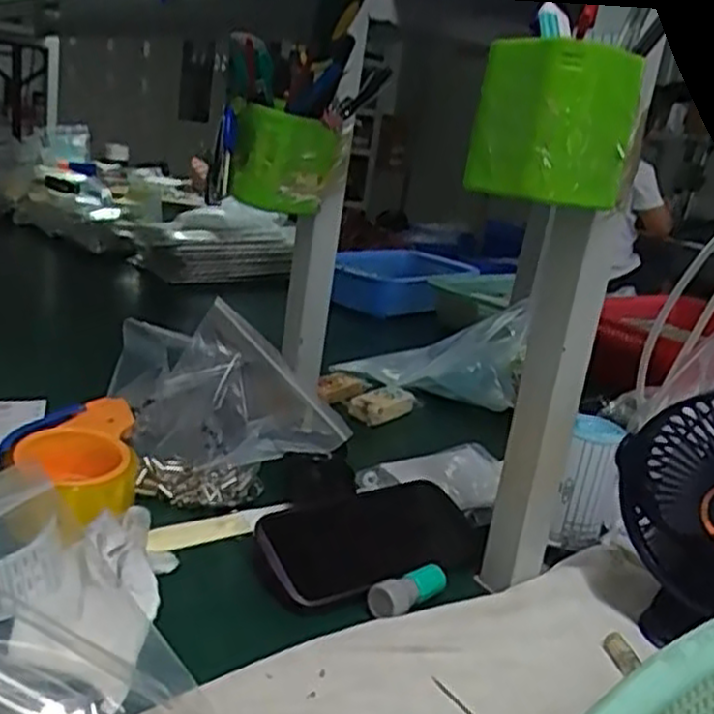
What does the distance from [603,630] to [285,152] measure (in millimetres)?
434

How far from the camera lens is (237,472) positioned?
610mm

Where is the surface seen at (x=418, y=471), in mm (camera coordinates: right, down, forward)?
(54, 100, 665)

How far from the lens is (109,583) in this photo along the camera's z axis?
477 mm

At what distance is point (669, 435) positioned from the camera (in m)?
0.500

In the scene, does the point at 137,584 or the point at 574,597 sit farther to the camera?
the point at 574,597

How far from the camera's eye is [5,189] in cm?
177.8

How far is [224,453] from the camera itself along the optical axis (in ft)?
2.055

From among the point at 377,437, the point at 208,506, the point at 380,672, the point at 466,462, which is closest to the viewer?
the point at 380,672

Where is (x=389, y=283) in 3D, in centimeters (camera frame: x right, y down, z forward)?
(5.3, -12.0, 124.7)

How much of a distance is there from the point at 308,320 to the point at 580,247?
329mm

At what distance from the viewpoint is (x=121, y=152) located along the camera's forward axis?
9.069 ft

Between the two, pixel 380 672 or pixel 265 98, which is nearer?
pixel 380 672

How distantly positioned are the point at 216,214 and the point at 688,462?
3.493 ft

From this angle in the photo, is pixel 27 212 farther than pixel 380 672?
Yes

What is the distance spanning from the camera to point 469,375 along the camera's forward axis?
870 millimetres

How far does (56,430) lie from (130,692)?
0.249 meters

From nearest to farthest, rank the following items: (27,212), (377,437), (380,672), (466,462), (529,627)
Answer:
(380,672) < (529,627) < (466,462) < (377,437) < (27,212)

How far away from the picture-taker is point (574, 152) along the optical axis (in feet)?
1.320

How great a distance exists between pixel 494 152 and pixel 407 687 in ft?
1.017

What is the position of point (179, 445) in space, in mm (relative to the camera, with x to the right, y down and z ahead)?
(-148, 74, 633)

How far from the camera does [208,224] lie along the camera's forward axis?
4.525ft

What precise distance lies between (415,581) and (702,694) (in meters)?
0.206
